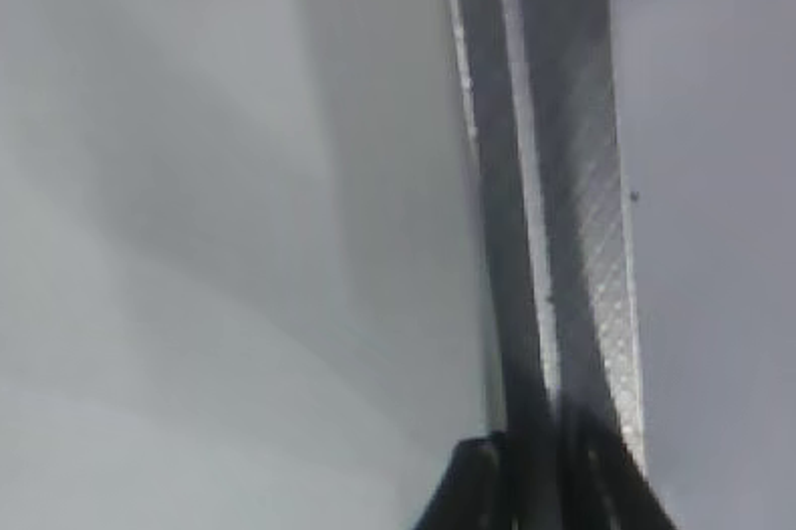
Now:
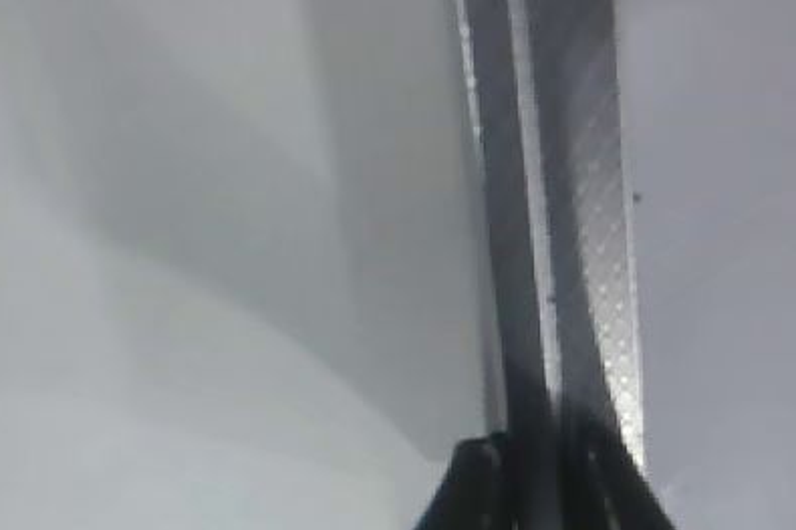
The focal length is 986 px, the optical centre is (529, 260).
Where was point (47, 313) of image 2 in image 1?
[79, 307]
